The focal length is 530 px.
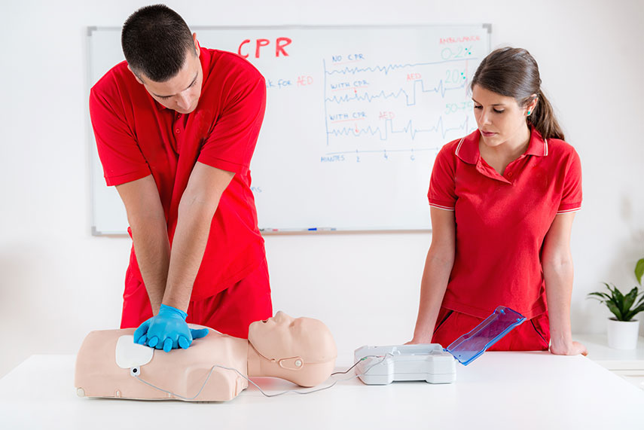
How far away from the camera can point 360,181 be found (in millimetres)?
2748

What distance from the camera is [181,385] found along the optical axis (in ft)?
3.41

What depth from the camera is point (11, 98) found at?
106 inches

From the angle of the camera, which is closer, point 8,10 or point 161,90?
point 161,90

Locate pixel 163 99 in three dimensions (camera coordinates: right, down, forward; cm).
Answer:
(-38, -28, 127)

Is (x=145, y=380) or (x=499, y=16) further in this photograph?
(x=499, y=16)

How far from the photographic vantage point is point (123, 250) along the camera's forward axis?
2.74 metres

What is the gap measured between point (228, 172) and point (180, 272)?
0.28 meters

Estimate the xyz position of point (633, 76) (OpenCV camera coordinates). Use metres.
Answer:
(1.60, -0.71, 2.75)

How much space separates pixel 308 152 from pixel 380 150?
372 millimetres

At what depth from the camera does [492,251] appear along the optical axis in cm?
151

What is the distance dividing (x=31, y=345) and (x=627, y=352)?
9.68 feet

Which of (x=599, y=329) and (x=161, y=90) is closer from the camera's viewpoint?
(x=161, y=90)

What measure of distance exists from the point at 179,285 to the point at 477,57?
207 centimetres

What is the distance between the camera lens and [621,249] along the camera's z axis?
2.79 m

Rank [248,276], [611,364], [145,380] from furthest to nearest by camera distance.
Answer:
[611,364]
[248,276]
[145,380]

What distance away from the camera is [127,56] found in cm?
121

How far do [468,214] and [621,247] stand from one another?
1.72 m

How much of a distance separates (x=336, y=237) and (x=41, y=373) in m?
1.74

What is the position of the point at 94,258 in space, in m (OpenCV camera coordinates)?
(-1.17, 0.22, 2.73)

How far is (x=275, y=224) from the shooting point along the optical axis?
8.96ft

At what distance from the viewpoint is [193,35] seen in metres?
1.36

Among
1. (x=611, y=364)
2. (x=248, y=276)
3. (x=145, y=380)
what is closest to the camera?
(x=145, y=380)
